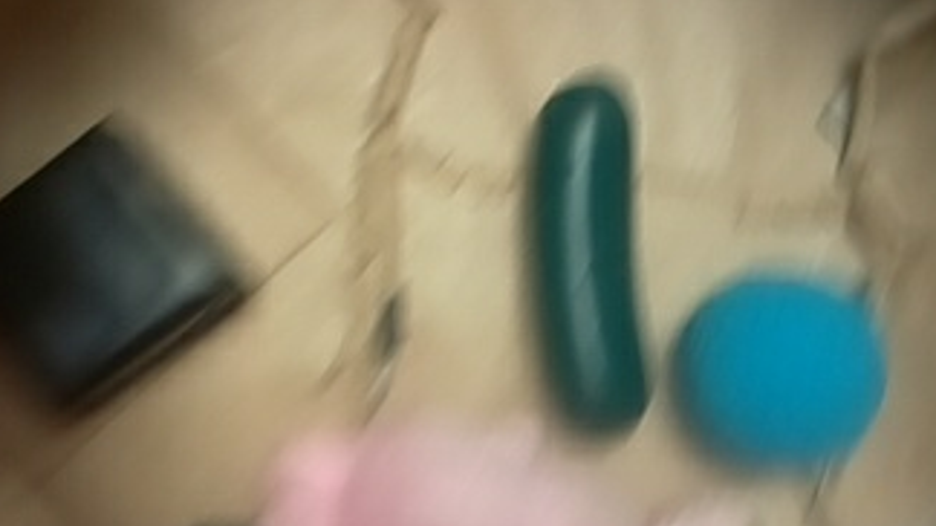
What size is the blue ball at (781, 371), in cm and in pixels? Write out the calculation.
True span ≈ 4.2 cm
Edge pixels: (674, 371), (885, 371)
Span in the image = 885 - 674 = 211 px
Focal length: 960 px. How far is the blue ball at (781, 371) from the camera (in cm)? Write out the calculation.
Distance = focal length · true span / span in the image = 960 · 4.2 / 211 = 19.1 cm
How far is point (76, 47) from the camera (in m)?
0.208
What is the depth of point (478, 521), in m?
0.191
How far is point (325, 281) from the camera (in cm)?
21.1
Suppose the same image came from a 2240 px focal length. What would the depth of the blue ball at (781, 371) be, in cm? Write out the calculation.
Distance = focal length · true span / span in the image = 2240 · 4.2 / 211 = 44.6 cm
